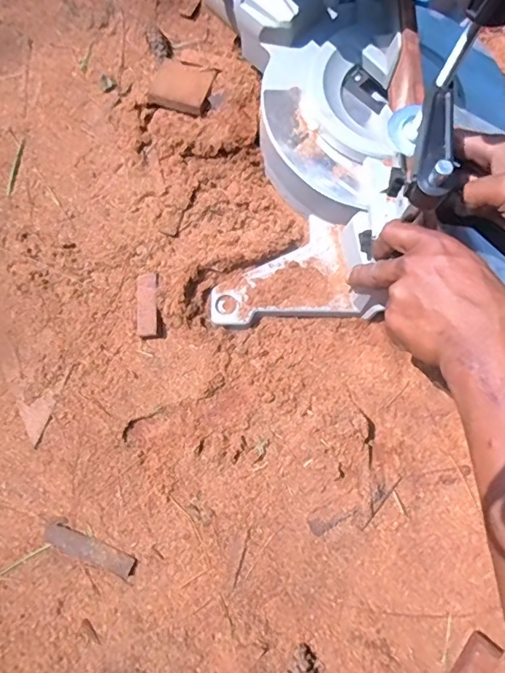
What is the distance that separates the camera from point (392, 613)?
454 mm

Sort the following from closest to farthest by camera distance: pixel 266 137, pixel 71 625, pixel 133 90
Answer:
pixel 71 625 → pixel 266 137 → pixel 133 90

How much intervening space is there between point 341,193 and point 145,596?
0.422m

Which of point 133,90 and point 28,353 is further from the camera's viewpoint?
point 133,90

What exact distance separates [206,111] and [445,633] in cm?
58.7

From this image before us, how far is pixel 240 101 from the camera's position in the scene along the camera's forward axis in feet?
1.820

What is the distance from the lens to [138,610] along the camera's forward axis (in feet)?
1.472

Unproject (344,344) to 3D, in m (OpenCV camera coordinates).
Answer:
(0.096, 0.009, 0.512)

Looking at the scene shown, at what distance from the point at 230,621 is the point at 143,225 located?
399 millimetres

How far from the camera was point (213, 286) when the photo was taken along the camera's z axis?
513 millimetres

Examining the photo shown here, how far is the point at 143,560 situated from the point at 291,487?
15.3cm

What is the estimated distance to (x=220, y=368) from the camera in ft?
1.624

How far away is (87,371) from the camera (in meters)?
0.489

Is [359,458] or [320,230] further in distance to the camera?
[320,230]

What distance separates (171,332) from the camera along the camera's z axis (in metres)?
0.501

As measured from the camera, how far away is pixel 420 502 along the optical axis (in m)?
0.478

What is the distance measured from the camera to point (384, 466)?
48.0cm

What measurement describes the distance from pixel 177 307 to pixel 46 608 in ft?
0.988

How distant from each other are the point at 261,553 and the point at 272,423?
0.394ft

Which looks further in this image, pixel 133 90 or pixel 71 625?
pixel 133 90

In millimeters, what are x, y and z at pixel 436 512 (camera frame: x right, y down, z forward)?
(179, 170, 477)

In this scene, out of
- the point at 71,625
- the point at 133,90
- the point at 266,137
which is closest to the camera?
the point at 71,625

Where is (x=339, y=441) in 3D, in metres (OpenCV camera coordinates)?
(0.083, 0.100, 0.466)
